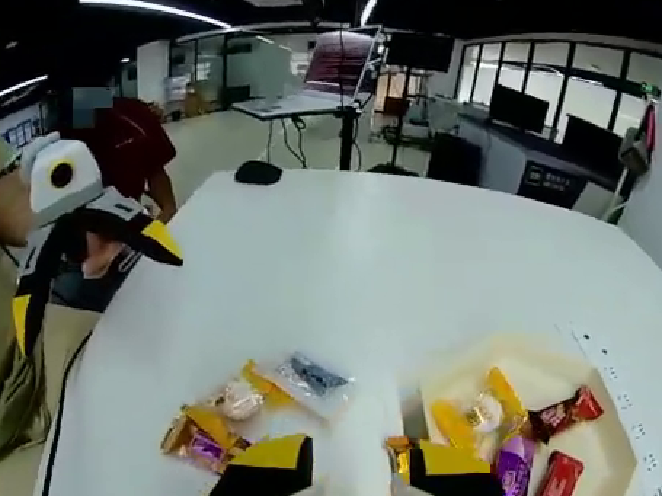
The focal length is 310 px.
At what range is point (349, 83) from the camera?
72.8cm

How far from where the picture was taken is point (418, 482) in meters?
0.069

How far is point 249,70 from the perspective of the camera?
4.599 meters

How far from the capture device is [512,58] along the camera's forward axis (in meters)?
3.731

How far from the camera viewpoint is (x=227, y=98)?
15.846ft

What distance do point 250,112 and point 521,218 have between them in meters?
0.653

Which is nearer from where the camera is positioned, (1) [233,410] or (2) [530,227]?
(1) [233,410]

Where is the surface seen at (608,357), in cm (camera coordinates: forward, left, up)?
(24.7, -34.5, -11.9)

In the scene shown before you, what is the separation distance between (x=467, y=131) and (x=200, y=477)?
289.8cm

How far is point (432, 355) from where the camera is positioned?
0.840ft

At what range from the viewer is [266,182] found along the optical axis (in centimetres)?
57.0

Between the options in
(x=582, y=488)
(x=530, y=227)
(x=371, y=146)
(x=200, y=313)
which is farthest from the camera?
(x=371, y=146)

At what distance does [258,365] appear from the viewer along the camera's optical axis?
22.7 cm

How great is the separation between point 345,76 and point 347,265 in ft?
2.046

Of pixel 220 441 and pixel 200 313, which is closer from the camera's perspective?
pixel 220 441

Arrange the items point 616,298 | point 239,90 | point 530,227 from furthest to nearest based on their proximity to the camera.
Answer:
point 239,90 > point 530,227 > point 616,298

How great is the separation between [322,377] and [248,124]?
16.223ft

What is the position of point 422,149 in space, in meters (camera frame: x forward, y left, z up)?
(3.825, -1.177, 1.351)

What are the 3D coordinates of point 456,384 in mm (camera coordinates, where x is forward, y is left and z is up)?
(205, -96, -103)

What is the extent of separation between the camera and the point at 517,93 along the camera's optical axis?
2105 millimetres

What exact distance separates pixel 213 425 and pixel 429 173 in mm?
2784

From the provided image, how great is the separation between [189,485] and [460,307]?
0.310 m
